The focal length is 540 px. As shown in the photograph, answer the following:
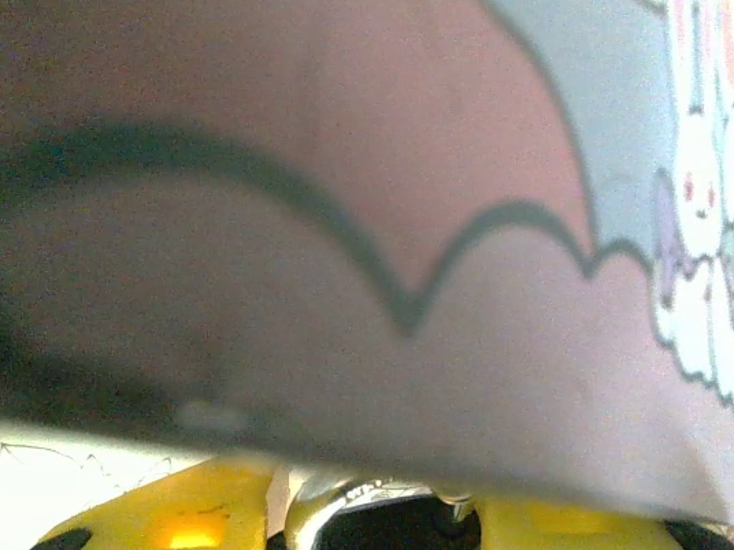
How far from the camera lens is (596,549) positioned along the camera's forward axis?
0.059 meters

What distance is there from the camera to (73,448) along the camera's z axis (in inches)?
4.03

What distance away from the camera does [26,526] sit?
0.321 ft

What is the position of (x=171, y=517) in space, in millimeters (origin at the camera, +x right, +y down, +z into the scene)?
(-25, 31, 69)

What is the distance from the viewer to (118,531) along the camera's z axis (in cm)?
6.4

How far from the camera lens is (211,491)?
7.3 cm

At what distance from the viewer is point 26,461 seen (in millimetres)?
95

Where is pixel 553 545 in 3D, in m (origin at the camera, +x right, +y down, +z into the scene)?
(0.021, 0.030, 0.060)

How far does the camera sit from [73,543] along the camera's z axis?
0.061 meters

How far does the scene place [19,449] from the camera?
9.4 centimetres

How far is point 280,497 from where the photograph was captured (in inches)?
2.80
